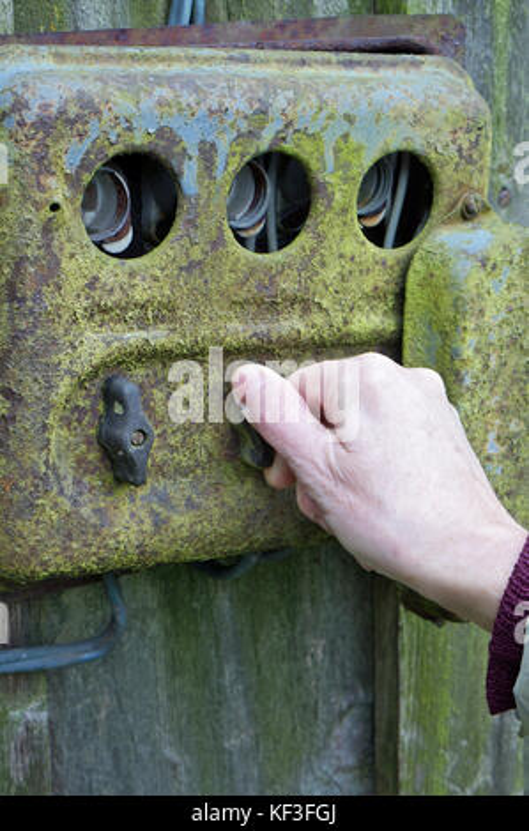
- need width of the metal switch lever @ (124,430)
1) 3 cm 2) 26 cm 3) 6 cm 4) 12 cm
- 1)
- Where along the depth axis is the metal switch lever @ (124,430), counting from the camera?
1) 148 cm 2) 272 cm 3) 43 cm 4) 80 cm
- 4)
